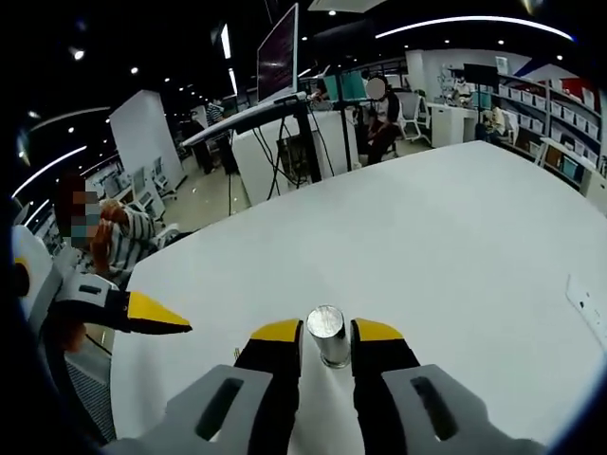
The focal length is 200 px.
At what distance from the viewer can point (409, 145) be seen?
9.035 ft

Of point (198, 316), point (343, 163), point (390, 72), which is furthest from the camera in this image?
point (390, 72)

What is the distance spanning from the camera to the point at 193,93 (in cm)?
337.5

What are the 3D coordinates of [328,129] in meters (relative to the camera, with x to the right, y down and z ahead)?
(0.123, -0.966, 1.718)

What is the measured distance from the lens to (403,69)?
12.744 feet

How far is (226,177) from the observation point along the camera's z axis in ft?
10.254

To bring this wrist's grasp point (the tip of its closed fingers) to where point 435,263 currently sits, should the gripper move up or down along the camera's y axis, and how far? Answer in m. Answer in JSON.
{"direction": "up", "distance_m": 0.028}

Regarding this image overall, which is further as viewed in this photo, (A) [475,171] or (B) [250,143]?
(B) [250,143]

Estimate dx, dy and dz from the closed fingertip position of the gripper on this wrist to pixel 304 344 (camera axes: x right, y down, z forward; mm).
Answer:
(-13, 31, 21)

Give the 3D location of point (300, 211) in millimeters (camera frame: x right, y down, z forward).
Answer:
(-24, -31, 313)

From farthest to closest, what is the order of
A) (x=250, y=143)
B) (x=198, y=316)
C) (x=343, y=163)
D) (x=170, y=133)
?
(x=170, y=133) → (x=343, y=163) → (x=250, y=143) → (x=198, y=316)

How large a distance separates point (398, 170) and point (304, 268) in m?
0.300

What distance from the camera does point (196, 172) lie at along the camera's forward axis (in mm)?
4275

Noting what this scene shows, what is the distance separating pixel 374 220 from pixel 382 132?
2.043 metres

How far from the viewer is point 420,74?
142.72 inches

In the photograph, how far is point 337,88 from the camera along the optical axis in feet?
4.224

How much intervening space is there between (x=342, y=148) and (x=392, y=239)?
181.9 centimetres

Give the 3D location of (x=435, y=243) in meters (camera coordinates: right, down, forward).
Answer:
(0.141, 0.013, 0.207)

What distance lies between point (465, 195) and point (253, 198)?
182.8 centimetres

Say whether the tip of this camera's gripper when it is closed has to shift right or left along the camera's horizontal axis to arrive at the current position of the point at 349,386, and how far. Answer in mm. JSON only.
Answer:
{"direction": "right", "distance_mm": 20}

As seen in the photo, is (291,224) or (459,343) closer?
(459,343)

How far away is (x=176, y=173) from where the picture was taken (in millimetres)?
3172

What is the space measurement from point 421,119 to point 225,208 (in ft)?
10.665

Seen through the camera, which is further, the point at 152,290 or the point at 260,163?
the point at 260,163

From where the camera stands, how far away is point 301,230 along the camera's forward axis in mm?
273

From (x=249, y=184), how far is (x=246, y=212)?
5.157 feet

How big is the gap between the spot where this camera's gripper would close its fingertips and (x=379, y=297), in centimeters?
7.0
